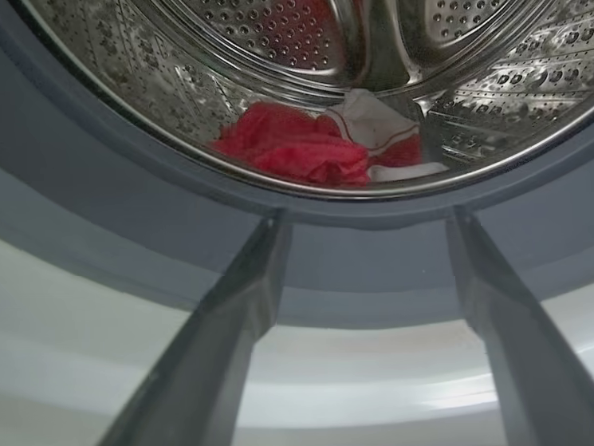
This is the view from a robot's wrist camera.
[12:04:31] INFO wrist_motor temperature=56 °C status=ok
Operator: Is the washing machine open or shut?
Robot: Open
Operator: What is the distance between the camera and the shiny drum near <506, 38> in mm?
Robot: 424 millimeters
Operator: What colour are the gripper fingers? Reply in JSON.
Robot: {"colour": "grey"}
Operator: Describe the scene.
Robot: The camera looks into the shiny, perforated metal drum of a front-loading machine. A few red and white cloth items lie at the bottom, behind a grey rim. Two grey gripper fingers reach in from the lower edge of the photo.
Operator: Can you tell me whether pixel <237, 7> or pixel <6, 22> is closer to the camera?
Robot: pixel <6, 22>
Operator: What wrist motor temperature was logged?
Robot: 56 °C
